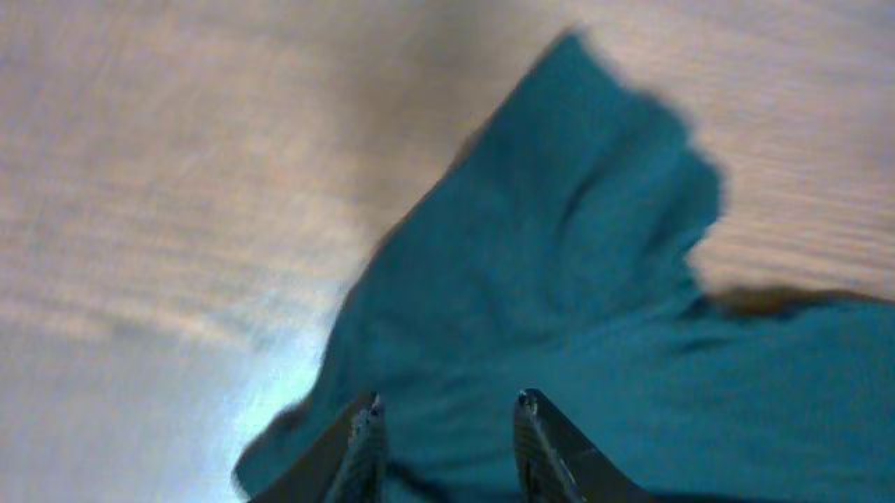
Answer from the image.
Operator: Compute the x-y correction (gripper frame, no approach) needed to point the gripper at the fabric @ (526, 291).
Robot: 3.8 cm right; 4.5 cm down.
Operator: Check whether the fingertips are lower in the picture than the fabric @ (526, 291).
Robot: Yes.
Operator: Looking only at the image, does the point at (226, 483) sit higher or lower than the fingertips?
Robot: Lower.
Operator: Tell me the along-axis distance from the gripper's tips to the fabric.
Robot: 12.5 cm.
